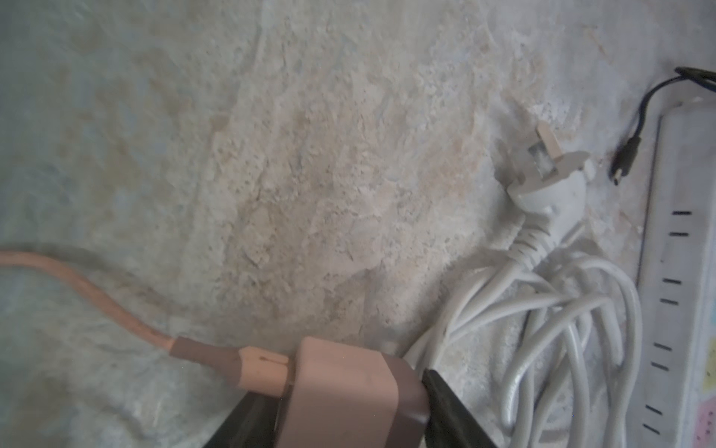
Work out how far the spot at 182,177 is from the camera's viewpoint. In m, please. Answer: It's 0.082 m away.
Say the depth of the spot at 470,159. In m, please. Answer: Its depth is about 0.122 m.
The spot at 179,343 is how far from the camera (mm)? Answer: It's about 84 mm away.
